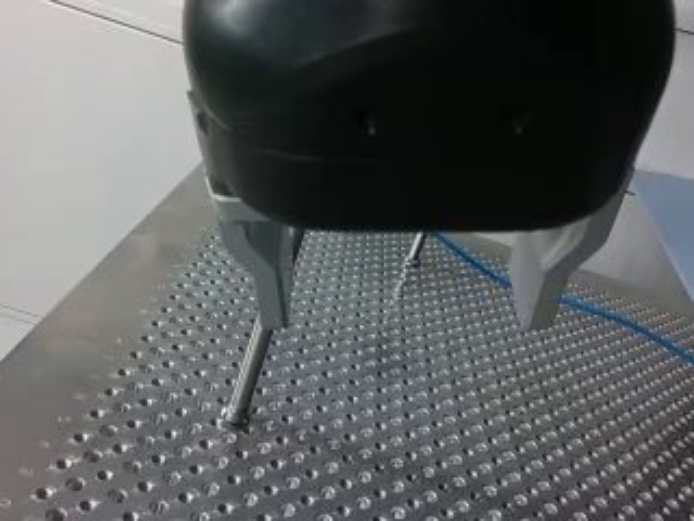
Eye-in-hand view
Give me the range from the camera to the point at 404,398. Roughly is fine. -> 46 cm
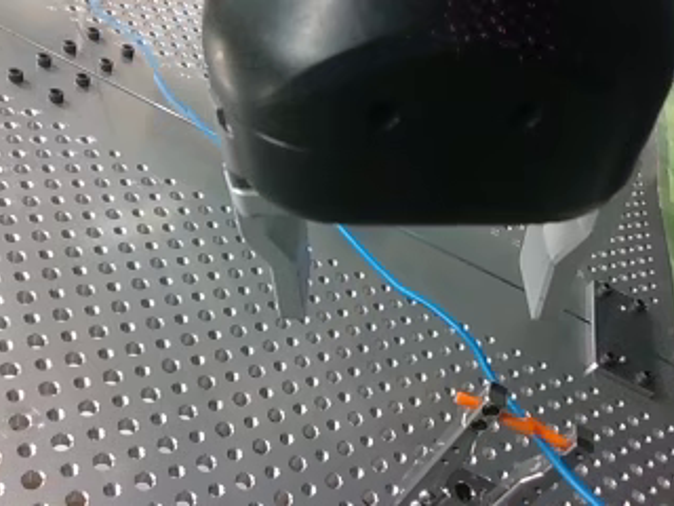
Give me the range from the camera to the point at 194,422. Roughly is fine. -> 31 cm
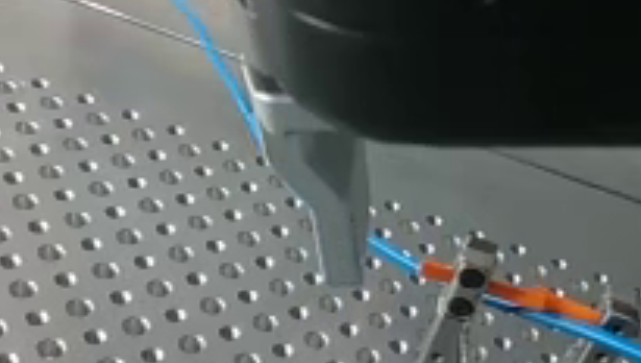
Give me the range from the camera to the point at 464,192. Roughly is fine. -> 44 cm
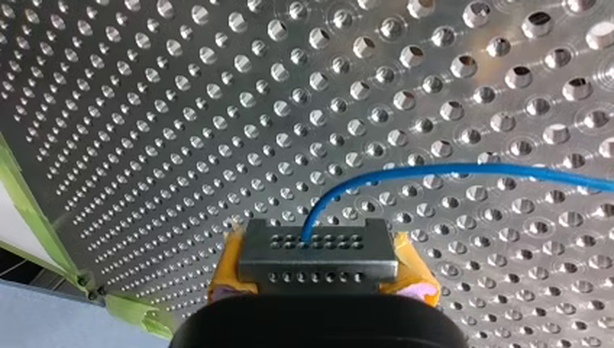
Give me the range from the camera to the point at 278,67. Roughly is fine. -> 21 cm
